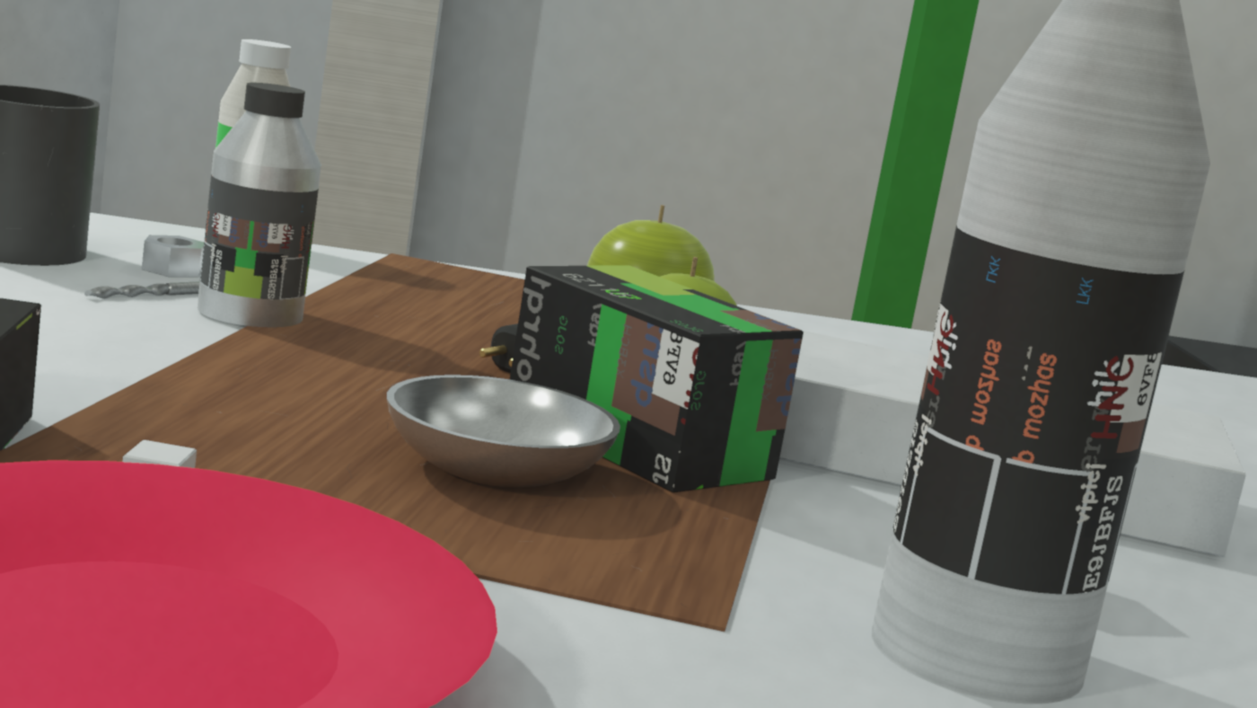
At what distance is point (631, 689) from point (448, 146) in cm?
366.1

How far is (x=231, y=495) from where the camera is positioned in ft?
1.945

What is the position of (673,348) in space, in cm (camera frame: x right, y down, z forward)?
(1.9, -0.2, 72.7)

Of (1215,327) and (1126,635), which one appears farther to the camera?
(1215,327)

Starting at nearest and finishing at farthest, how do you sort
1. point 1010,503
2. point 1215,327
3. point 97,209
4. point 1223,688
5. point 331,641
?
point 331,641
point 1010,503
point 1223,688
point 1215,327
point 97,209

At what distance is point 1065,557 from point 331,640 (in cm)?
23.9

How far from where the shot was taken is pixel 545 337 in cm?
79.0

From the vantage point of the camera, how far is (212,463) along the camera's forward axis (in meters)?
0.674

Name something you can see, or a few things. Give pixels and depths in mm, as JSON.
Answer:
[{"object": "bowl", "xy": [501, 422], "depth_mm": 756}, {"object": "box", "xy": [663, 371], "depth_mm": 732}]

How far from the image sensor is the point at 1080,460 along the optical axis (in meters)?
0.557

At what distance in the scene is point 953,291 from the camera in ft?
1.878

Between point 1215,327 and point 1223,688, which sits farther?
point 1215,327

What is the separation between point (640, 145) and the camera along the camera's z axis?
3936mm

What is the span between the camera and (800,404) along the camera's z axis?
801mm

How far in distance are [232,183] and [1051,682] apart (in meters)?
0.493

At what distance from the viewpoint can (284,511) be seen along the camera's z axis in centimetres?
58.9

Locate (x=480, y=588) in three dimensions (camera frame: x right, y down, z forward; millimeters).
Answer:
(-46, 73, 538)

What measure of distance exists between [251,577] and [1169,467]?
421 mm
